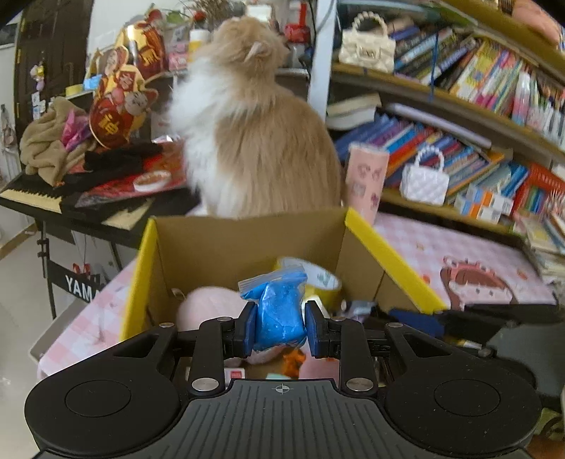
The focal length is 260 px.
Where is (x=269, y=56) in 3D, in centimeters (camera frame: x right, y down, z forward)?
(-2.1, -28.2, 32.4)

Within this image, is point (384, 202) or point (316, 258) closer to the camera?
point (316, 258)

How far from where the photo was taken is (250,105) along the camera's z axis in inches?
13.91

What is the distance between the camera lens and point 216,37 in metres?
0.29

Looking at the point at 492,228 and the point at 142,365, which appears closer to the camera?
the point at 142,365

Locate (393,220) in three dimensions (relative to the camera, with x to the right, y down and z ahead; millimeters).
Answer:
(260, -53, 583)

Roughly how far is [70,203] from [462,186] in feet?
3.17

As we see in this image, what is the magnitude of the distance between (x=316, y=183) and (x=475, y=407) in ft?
1.23

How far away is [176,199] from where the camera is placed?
50.7 centimetres

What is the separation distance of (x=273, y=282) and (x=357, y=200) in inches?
15.70

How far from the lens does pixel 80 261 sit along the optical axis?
107.0cm

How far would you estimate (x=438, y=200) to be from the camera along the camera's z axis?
58.6cm

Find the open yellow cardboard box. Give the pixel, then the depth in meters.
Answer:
[388,261], 0.248 meters

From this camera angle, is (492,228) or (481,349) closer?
(481,349)

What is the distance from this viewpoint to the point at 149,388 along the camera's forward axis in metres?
0.05

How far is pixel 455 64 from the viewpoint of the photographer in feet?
1.46

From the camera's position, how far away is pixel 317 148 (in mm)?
393

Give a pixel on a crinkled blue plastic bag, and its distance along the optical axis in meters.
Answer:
[279, 311], 0.133 meters

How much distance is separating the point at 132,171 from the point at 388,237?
1.978 feet
